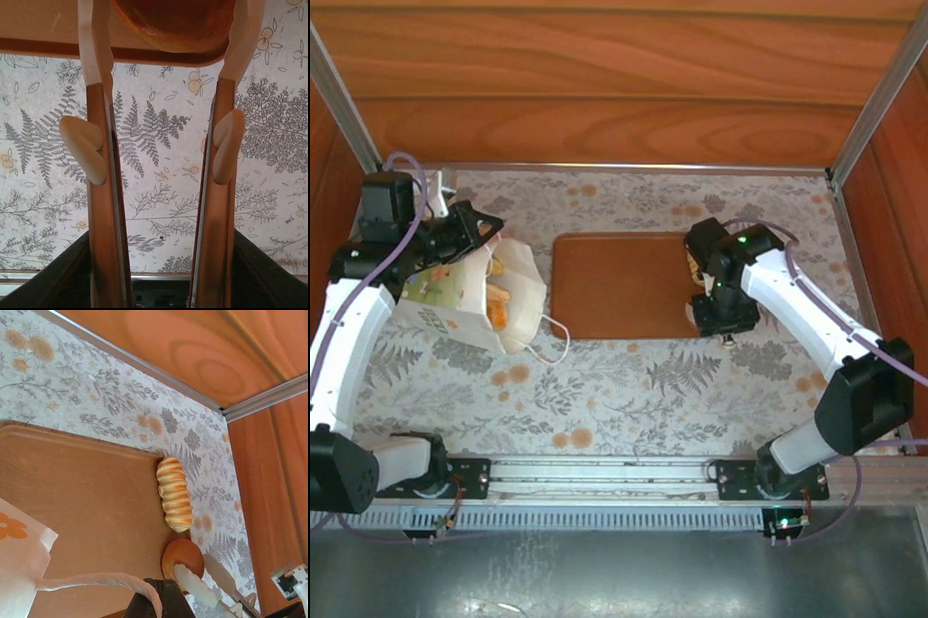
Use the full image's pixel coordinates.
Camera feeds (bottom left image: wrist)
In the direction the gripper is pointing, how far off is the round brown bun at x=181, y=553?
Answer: Roughly 34.9 cm.
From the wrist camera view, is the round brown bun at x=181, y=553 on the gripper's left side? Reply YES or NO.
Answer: NO
